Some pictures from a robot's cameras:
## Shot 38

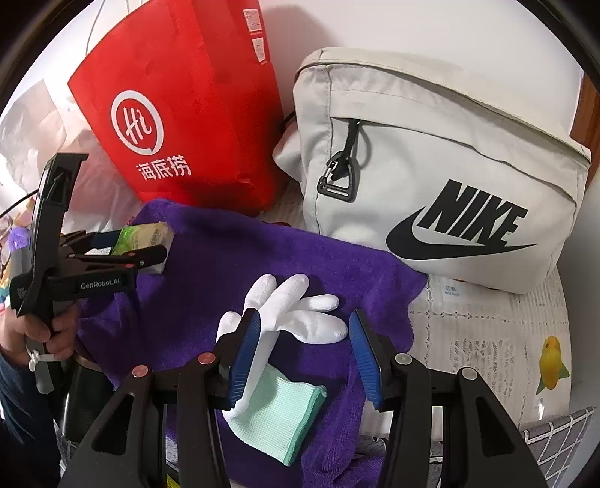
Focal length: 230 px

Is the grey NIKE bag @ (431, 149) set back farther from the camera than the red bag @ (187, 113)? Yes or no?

no

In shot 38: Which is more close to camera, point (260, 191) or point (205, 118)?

point (205, 118)

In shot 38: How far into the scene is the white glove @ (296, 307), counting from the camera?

17.8 cm

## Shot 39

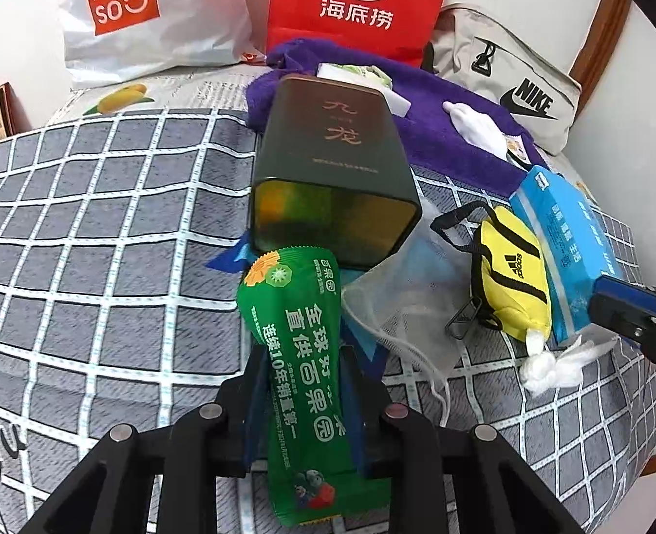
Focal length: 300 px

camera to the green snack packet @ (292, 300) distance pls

12.6 cm

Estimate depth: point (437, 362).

15.4 cm

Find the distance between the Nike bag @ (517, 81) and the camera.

33.8 cm

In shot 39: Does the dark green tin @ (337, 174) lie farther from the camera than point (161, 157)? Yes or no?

no

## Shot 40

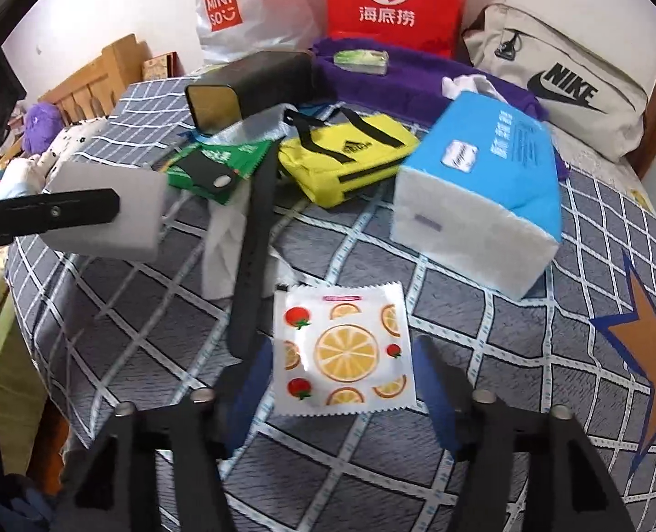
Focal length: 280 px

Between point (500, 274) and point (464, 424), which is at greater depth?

point (500, 274)

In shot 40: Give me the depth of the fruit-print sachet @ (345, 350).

12.9 cm

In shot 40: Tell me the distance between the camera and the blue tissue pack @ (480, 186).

11.2 cm

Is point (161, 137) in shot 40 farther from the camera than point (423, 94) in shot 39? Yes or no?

no

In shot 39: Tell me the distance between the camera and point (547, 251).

20.8 cm

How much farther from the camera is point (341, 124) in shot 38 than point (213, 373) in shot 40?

2.9 cm

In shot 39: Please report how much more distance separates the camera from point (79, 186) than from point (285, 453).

5.9 cm

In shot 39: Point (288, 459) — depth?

9.9 cm

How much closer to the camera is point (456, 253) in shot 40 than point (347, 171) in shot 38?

2.6 cm

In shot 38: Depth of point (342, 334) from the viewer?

17.2 cm

